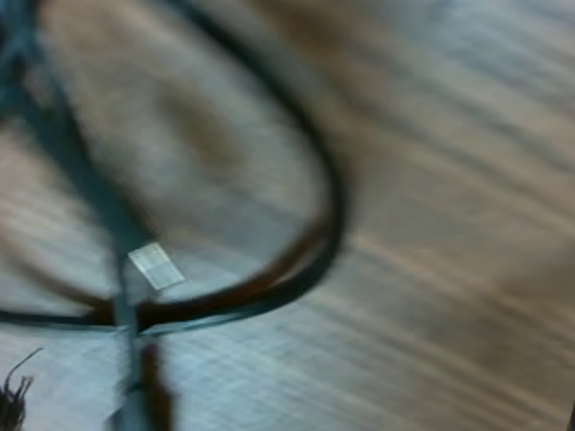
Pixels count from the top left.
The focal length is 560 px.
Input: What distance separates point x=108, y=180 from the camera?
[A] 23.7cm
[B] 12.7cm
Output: [B]
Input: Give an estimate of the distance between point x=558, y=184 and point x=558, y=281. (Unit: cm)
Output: 2.3cm
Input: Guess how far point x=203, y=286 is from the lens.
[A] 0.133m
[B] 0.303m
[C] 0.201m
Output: [A]
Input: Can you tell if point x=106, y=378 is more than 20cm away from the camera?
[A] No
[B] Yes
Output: [A]
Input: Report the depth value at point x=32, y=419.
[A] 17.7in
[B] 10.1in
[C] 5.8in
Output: [C]
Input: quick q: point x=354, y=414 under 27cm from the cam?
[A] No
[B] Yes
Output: [B]
